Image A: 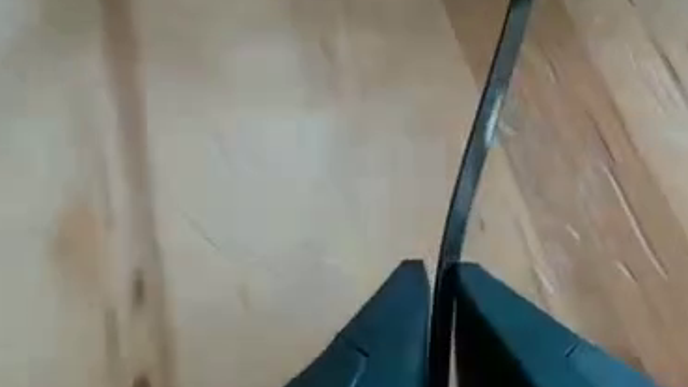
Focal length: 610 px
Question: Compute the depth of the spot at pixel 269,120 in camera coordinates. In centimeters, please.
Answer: Around 14.4 cm.

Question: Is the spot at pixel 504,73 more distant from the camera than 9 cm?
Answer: Yep.

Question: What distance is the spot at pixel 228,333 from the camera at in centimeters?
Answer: Around 12.6 cm.

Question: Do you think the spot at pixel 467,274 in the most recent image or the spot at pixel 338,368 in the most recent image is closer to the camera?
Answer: The spot at pixel 338,368 in the most recent image.

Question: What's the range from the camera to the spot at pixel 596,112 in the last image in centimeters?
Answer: Around 13.2 cm.

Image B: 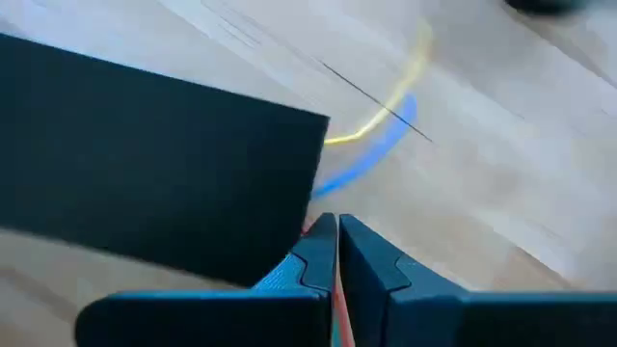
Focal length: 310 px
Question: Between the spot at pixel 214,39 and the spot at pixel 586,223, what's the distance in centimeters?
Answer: Around 17.9 cm.

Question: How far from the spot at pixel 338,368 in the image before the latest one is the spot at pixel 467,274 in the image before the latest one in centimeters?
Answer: Around 3.9 cm.

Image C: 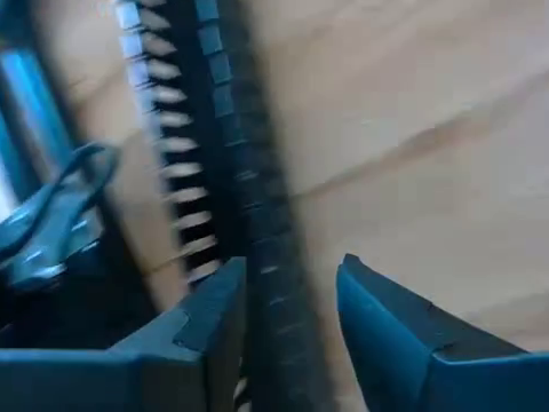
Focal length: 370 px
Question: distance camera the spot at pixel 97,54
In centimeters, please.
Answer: Around 25.9 cm.

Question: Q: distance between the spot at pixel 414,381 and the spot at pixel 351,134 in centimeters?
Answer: Around 15.4 cm.

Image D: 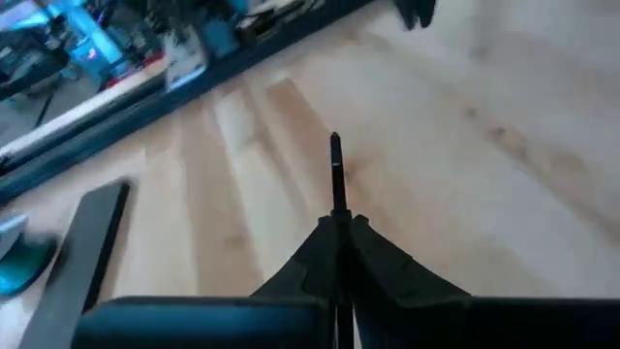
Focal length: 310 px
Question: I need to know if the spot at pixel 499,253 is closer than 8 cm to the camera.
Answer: Nope.

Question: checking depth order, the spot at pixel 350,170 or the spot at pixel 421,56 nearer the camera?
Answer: The spot at pixel 350,170.

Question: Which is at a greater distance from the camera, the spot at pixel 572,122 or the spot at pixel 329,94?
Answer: The spot at pixel 329,94.

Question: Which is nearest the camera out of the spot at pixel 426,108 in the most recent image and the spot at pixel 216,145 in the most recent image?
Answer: The spot at pixel 426,108 in the most recent image.

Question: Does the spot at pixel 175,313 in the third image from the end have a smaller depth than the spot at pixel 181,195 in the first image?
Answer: Yep.

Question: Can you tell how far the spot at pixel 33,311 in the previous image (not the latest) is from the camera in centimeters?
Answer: Around 17.7 cm.

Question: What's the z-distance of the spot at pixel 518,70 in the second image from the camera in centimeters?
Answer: Around 14.0 cm.

